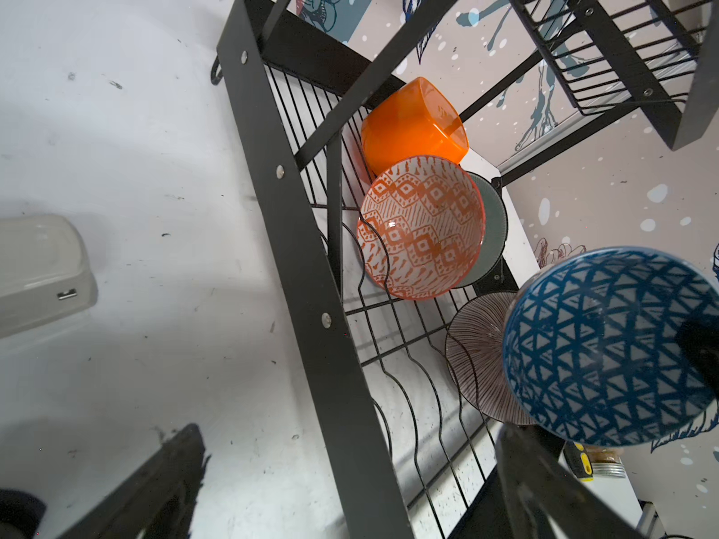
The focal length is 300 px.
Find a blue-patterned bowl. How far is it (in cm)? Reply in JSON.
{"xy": [606, 382], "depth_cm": 20.1}
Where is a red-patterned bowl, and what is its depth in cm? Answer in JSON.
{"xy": [423, 210], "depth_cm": 30.4}
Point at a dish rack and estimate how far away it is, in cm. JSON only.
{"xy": [408, 439], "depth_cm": 25.1}
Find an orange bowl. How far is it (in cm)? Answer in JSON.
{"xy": [414, 124], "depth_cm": 30.4}
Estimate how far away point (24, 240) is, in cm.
11.5
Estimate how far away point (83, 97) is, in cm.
19.4
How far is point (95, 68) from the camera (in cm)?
20.7
